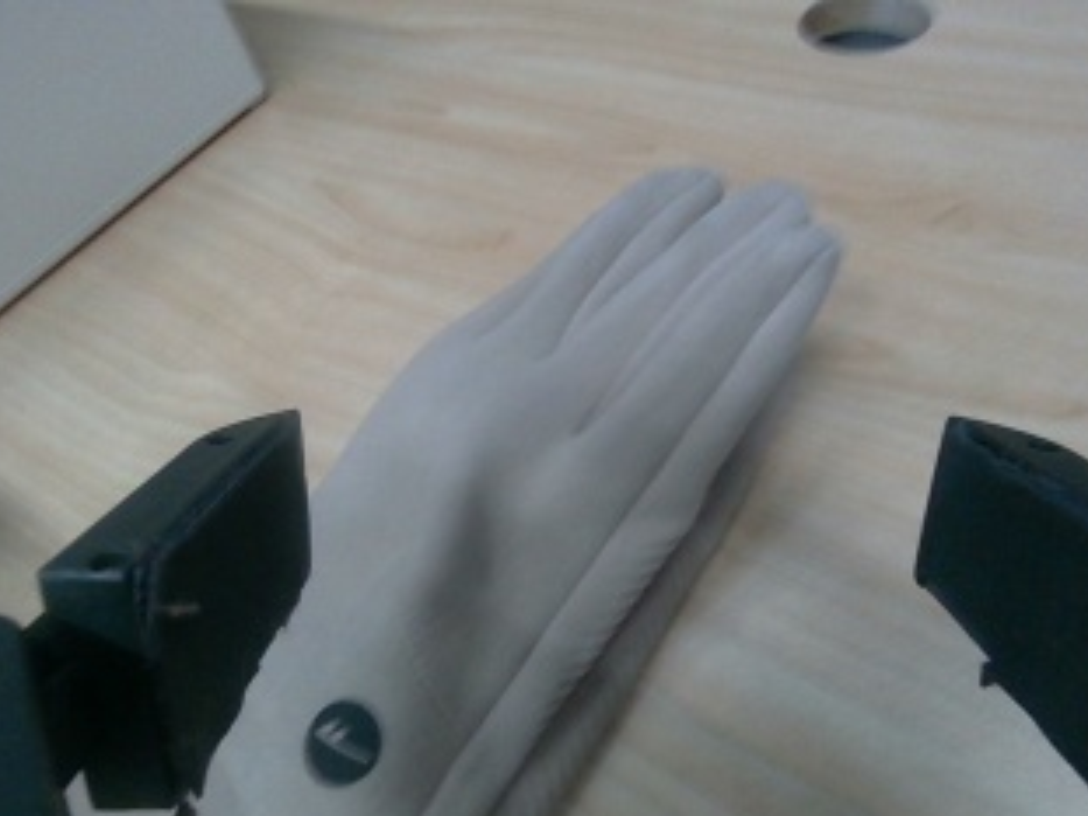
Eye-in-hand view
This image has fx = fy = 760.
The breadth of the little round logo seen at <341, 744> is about 0.6 in.
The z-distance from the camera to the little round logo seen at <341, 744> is 5.9 in.
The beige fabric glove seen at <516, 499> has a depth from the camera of 6.8 in.
